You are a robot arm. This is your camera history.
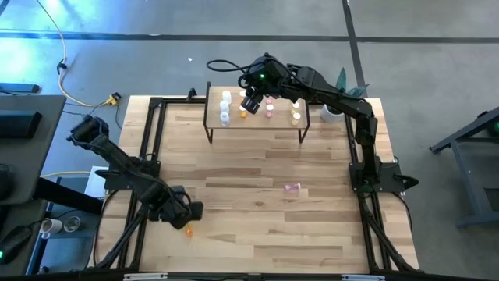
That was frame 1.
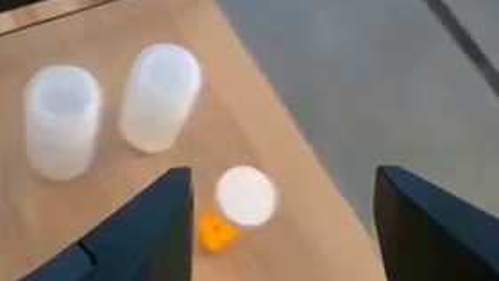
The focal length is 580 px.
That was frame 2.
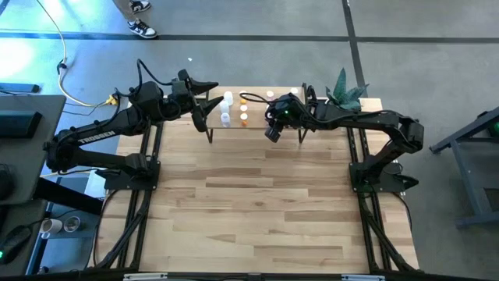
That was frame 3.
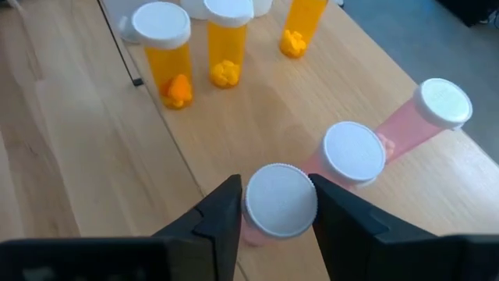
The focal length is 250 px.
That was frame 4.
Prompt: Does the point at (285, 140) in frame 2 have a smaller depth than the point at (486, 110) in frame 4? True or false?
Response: True

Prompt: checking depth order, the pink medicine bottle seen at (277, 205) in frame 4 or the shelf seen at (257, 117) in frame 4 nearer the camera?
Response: pink medicine bottle

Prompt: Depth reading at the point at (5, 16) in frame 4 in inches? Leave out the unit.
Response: 14

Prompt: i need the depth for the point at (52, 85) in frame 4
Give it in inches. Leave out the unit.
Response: 13

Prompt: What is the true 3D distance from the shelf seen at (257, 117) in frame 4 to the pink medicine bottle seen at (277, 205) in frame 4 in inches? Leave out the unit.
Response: 4

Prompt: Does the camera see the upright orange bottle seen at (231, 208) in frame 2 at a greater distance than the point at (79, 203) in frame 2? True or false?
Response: False

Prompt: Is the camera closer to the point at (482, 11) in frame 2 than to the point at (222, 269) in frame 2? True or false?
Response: False

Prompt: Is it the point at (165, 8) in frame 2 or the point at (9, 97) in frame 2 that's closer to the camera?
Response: point at (9, 97) in frame 2

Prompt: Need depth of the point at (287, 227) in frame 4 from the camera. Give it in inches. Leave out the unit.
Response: 3

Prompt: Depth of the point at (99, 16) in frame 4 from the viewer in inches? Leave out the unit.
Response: 15

